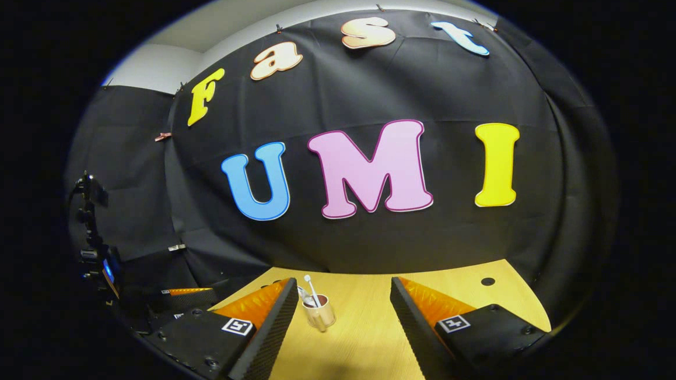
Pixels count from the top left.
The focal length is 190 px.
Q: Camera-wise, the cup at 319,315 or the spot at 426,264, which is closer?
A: The cup at 319,315, I think.
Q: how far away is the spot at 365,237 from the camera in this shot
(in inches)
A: About 23.8 in.
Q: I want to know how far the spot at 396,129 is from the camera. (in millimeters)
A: The depth is 491 mm.
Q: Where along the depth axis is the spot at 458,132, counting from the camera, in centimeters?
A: It's about 44.7 cm away.
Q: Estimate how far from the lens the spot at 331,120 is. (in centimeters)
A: Somewhere near 52.3 cm.
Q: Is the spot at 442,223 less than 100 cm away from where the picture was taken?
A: Yes.
